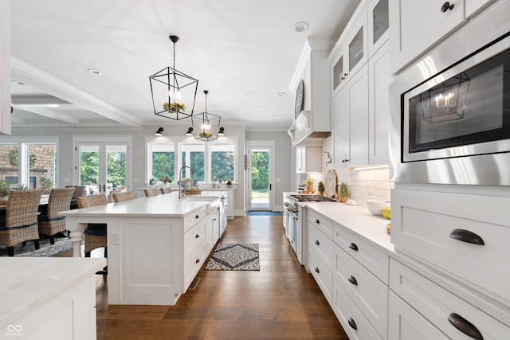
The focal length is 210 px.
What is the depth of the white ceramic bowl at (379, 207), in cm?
181.2
